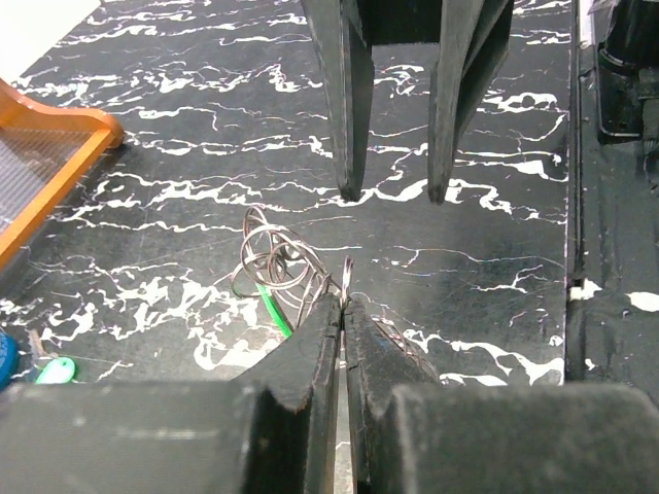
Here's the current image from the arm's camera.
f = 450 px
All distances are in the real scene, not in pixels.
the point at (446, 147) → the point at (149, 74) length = 513 millimeters
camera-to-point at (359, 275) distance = 293 millimeters
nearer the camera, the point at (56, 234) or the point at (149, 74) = the point at (56, 234)
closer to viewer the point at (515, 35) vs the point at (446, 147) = the point at (446, 147)
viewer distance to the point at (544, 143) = 325 millimeters
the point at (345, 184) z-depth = 148 millimeters
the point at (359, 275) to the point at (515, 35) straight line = 299 millimeters
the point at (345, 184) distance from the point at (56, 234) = 350 millimeters
